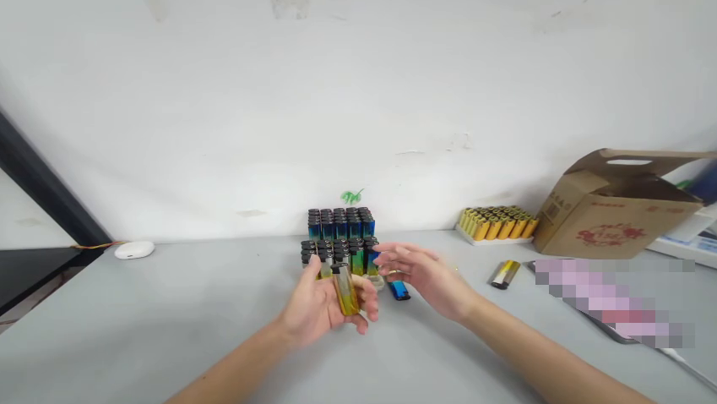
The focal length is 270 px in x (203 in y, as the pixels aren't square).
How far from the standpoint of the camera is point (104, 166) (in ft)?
1.387

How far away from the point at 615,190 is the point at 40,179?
3.055 feet

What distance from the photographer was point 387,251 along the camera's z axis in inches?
13.09

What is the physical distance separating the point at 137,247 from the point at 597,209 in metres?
0.761

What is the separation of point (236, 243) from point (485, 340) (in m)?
0.456

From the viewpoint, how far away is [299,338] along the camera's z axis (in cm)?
23.6

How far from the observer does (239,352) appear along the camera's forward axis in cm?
21.2

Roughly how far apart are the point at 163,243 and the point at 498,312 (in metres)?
0.589

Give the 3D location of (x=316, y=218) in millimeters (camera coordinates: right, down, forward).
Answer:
(-75, 40, 465)

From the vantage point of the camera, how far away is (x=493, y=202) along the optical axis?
55.8 cm

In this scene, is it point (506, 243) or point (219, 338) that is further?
point (506, 243)

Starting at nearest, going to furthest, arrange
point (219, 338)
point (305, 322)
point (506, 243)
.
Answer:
1. point (305, 322)
2. point (219, 338)
3. point (506, 243)

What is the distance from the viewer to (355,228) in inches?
18.29

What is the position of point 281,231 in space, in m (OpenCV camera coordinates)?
(-0.157, 0.079, 0.528)

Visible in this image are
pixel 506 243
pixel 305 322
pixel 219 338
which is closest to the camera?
pixel 305 322

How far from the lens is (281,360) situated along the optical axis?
22.4 centimetres

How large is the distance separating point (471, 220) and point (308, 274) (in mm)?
368

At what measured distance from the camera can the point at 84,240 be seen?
468 millimetres

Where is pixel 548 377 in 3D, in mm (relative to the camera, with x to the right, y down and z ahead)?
(168, 205, 231)

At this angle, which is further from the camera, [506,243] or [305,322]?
[506,243]

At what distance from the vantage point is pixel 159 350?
25.1 centimetres

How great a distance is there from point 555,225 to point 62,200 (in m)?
0.841
